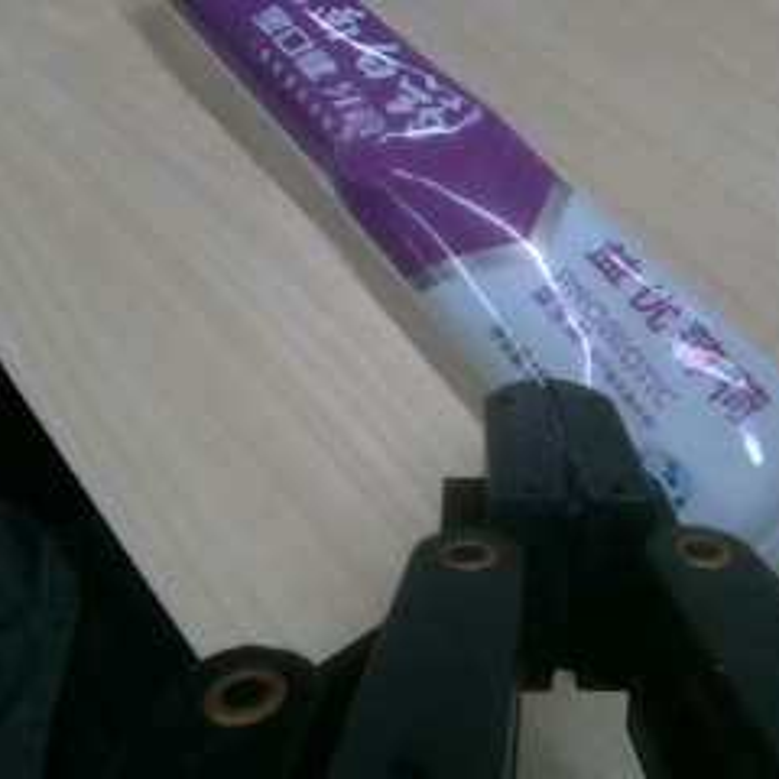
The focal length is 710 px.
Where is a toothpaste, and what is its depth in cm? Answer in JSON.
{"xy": [550, 300], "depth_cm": 11.6}
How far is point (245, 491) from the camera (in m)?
0.120
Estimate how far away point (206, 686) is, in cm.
5.4
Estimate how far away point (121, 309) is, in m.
0.136
